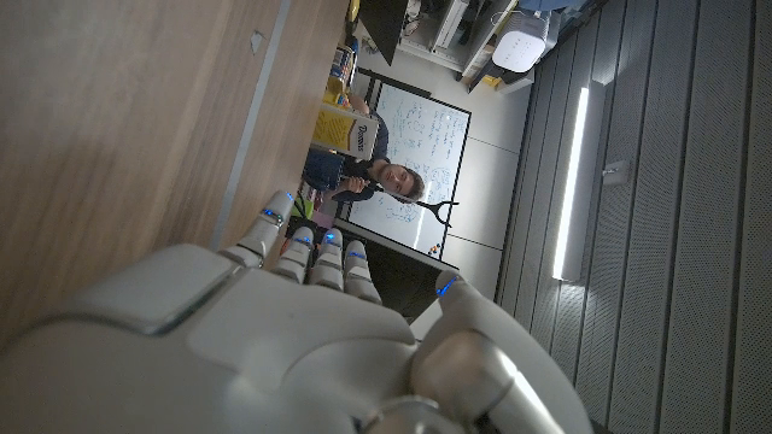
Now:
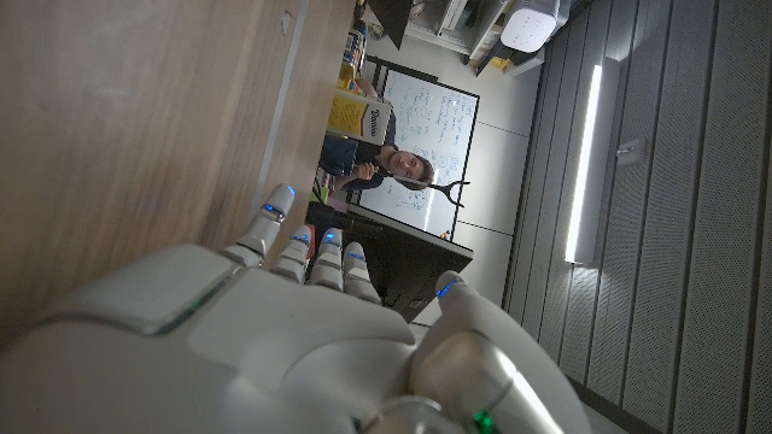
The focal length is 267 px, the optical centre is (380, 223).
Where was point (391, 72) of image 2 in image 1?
[385, 86]
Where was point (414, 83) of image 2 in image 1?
[407, 98]
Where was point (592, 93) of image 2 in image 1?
[579, 114]
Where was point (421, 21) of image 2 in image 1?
[416, 37]
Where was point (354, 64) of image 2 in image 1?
[343, 79]
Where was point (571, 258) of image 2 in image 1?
[558, 275]
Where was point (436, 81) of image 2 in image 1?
[428, 96]
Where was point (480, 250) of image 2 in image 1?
[470, 265]
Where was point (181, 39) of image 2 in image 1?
[113, 64]
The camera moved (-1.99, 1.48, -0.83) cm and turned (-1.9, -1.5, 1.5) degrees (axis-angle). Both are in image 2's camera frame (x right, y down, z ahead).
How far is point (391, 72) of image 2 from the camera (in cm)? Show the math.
Same point in image 1: (385, 86)
Lens distortion: small, but non-square pixels can throw off triangulation
Depth ≈ 211.6 cm
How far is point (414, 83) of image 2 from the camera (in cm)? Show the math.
Same point in image 1: (407, 98)
Lens distortion: small, but non-square pixels can throw off triangulation
Depth ≈ 213.4 cm
